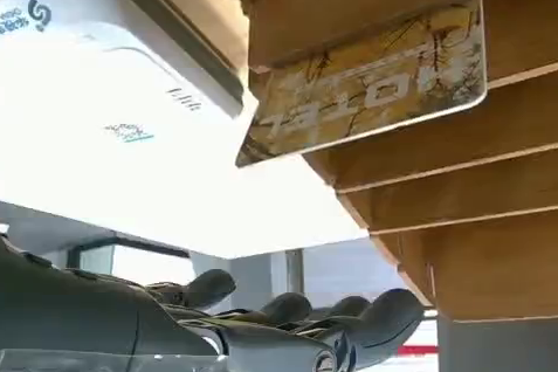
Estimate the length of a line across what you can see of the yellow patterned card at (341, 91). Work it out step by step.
Physical size ≈ 5.4 cm
Edge pixels: (254, 118), (484, 48)
Size in the image = √((484 − 254)² + (118 − 48)²) = 240 px
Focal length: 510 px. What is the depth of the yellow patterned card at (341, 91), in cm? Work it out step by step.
Depth = focal length × physical size / size in the image = 510 × 5.4 / 240 = 11.5 cm
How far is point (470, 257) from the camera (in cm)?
21.6
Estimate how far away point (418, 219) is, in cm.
18.0
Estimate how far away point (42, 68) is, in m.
0.23
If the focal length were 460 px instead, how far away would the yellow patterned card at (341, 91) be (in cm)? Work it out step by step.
Depth = focal length × physical size / size in the image = 460 × 5.4 / 240 = 10.3 cm
